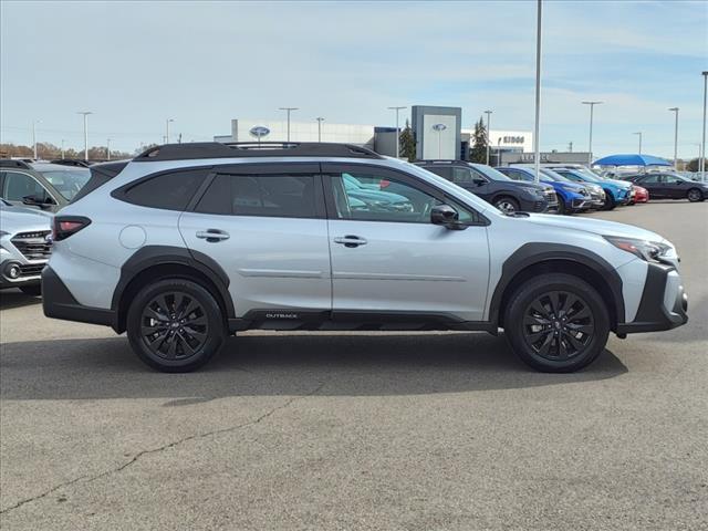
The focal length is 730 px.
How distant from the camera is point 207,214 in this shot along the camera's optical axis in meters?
6.11

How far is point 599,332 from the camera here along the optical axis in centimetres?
586

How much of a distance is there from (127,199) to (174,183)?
0.42 m

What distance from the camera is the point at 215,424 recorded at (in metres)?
4.93

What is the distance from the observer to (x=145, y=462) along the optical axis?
4.30 metres

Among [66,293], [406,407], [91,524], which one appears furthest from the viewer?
[66,293]

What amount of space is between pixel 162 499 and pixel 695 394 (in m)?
3.85

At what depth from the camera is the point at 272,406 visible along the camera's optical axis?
5.29m

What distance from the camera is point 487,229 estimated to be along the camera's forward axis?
5.94 m

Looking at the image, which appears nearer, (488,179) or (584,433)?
(584,433)

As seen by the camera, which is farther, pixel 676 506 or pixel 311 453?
pixel 311 453

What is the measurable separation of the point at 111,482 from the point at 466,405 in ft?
8.03

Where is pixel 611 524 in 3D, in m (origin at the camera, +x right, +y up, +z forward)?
(1.21, -1.22, 3.43)

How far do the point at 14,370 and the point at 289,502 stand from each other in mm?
3717

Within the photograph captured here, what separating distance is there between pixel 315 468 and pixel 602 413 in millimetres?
2088

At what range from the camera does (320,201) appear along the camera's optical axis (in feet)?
19.9

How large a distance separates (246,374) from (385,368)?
1.18 meters

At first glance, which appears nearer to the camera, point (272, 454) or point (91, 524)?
point (91, 524)

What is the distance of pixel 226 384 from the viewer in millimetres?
5855

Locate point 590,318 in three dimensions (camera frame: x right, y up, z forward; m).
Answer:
(1.90, -0.42, 5.88)

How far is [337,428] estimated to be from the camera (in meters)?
4.79

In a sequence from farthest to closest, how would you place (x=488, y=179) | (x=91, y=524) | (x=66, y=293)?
(x=488, y=179)
(x=66, y=293)
(x=91, y=524)

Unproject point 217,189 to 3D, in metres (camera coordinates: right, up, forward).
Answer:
(-1.15, 0.64, 6.17)
